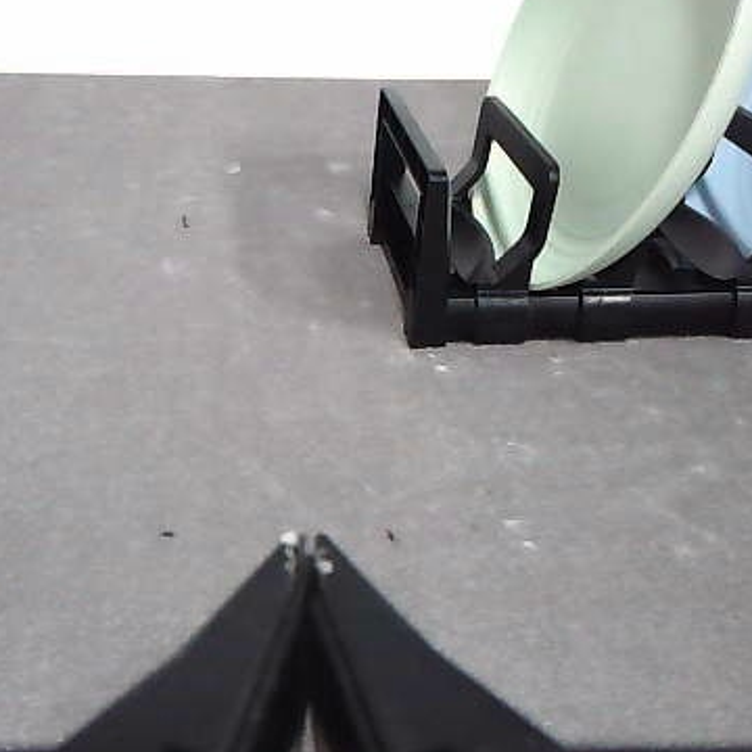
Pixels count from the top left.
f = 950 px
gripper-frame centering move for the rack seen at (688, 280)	Right: 18 centimeters, down: 4 centimeters.
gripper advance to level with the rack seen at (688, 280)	32 centimeters.
